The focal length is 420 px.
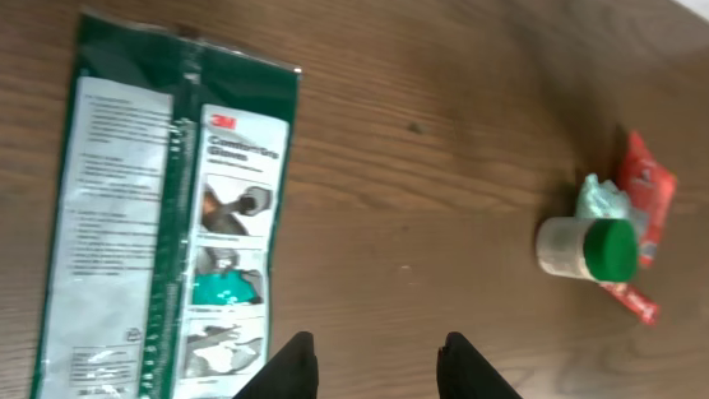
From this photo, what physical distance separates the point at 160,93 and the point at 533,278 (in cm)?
41.3

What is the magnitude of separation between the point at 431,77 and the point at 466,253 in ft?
0.577

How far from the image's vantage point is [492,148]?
1.427ft

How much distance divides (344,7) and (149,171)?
0.679ft

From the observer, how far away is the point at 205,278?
0.274 meters

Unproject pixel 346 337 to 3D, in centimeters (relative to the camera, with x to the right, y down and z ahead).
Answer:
(-0.6, 11.4, 34.2)

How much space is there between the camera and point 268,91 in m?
0.306

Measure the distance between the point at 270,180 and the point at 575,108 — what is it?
41.1 cm

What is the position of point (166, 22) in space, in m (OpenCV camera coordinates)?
(-0.125, -0.118, 0.283)

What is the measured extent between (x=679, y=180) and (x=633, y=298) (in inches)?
9.89

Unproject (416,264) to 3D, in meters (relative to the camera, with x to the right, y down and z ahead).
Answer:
(0.057, 0.060, 0.380)

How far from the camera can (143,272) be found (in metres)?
0.260

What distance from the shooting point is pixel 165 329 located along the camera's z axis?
0.864ft

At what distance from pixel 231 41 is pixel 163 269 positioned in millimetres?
165

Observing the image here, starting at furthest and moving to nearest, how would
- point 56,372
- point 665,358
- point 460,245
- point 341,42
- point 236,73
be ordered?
point 665,358 → point 460,245 → point 341,42 → point 236,73 → point 56,372

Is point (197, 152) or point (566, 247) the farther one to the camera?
point (566, 247)

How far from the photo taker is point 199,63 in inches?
11.19

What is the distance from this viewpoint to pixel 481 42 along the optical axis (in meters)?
0.430

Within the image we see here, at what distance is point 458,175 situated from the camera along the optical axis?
40.8 centimetres

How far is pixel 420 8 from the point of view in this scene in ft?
1.284

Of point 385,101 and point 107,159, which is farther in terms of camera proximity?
point 385,101

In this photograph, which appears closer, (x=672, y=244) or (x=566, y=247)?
(x=566, y=247)

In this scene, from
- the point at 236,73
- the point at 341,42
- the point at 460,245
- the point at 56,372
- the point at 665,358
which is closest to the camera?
the point at 56,372
